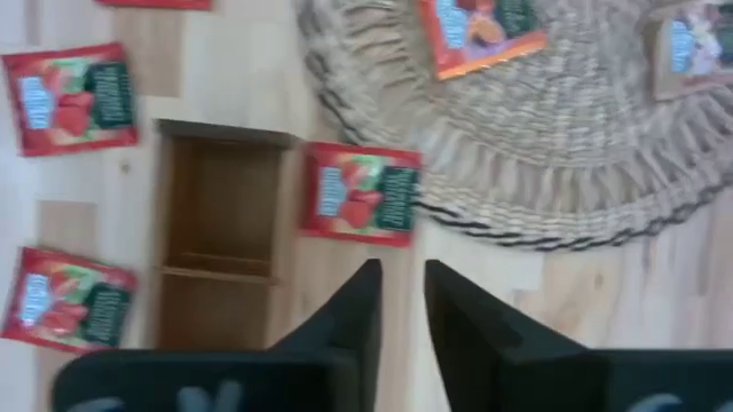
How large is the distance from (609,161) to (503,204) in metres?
0.081

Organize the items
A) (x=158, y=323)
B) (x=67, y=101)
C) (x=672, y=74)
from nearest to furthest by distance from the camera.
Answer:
1. (x=158, y=323)
2. (x=67, y=101)
3. (x=672, y=74)

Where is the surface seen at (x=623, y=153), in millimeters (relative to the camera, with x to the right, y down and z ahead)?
(179, -37, 258)

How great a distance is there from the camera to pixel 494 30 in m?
0.241

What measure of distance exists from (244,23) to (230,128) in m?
0.095

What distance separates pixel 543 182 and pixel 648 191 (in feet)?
0.256

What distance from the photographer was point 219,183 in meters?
0.244

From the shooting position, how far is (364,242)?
0.253 meters

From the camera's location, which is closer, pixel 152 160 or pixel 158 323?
pixel 158 323

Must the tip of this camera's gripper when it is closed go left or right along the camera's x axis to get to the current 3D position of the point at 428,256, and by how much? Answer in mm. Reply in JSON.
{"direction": "right", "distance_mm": 32}

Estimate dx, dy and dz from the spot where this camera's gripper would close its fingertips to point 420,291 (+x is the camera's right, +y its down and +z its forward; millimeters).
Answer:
(27, 41, 152)

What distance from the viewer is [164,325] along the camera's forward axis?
0.692ft

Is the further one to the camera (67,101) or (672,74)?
(672,74)

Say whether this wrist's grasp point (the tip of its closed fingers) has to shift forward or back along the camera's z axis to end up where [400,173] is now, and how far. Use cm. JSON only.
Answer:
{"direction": "forward", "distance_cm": 13.7}

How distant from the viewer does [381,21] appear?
242 millimetres

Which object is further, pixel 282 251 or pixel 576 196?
pixel 576 196

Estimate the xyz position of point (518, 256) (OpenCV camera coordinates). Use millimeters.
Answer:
(107, 36, 263)

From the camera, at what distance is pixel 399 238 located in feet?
0.822

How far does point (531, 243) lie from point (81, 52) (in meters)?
0.321

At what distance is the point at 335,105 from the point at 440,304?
187 mm

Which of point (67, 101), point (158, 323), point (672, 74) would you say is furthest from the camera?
point (672, 74)

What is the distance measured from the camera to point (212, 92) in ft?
0.793

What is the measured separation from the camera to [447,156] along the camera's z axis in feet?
0.823

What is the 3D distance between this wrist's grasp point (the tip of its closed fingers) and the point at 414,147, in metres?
0.152

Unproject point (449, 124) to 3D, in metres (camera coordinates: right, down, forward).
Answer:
(0.055, -0.055, 0.250)

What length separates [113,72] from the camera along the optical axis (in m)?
0.234

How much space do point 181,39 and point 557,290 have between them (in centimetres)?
30.8
